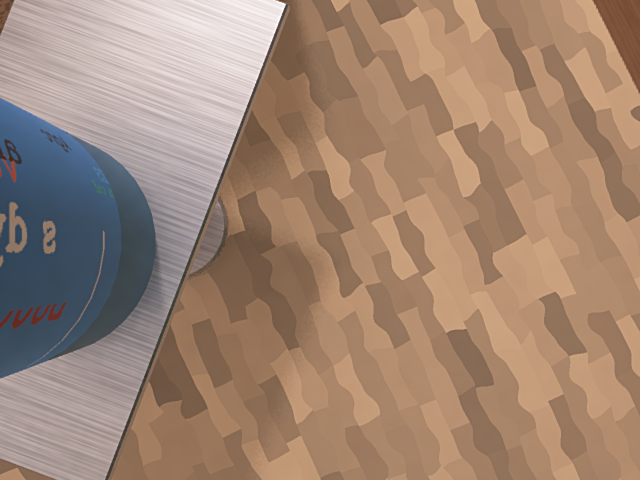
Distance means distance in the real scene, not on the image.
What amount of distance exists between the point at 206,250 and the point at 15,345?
24.3 cm

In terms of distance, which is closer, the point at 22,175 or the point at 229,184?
the point at 22,175

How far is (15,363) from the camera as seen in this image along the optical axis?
6.05 inches

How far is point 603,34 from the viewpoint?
397 mm

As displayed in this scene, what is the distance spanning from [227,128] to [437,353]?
0.761 ft

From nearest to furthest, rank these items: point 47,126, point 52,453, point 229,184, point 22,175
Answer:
point 22,175 < point 47,126 < point 52,453 < point 229,184

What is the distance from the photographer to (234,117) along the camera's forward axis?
23.1 cm

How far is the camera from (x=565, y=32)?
0.397 m

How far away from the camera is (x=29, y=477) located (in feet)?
1.265

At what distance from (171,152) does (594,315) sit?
307 mm

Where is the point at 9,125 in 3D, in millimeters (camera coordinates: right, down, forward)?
(-74, -27, 136)

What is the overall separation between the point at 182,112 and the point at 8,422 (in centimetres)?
14.1

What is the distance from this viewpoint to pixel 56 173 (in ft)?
0.490

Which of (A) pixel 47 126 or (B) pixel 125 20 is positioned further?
(B) pixel 125 20

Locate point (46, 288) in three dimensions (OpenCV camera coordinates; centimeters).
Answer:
(-6.8, 1.2, 14.2)

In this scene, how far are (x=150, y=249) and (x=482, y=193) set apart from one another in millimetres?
249

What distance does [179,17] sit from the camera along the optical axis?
0.762ft

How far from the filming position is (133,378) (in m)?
0.227

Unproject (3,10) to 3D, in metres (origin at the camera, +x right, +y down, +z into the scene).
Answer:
(-0.159, -0.115, 0.287)

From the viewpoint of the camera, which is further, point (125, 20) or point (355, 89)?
point (355, 89)

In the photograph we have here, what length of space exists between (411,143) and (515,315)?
5.41 inches

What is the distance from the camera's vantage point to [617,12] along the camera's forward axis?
1.149m

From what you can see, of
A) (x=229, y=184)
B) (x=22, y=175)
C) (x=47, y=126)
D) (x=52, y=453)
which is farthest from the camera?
(x=229, y=184)
